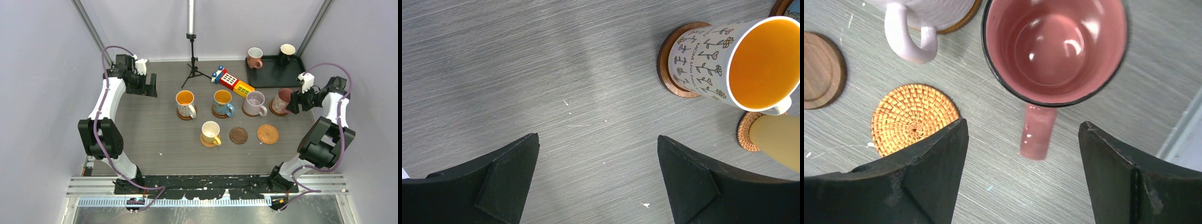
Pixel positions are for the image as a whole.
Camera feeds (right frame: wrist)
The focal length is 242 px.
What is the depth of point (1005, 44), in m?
0.19
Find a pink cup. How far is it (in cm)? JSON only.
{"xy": [1053, 38], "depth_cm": 23.9}
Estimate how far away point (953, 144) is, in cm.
12.0
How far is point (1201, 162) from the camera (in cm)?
26.4
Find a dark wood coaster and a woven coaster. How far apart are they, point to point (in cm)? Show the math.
Dark wood coaster: pixel (814, 69), depth ≈ 27.4 cm
Woven coaster: pixel (909, 113), depth ≈ 27.3 cm
Offset in the image plane ≈ 12.2 cm
Depth offset = 27.4 − 27.3 = 0.1 cm
Straight-line distance = √(offset in the image plane² + depth offset²) = √(12.2² + 0.1²) = 12.2 cm
